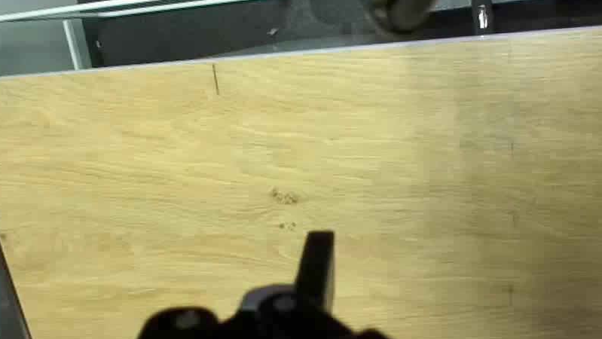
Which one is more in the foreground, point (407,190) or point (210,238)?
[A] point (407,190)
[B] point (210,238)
A
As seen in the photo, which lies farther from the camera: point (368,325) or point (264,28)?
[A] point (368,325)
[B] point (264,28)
B
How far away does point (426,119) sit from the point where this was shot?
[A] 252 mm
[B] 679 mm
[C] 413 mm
C
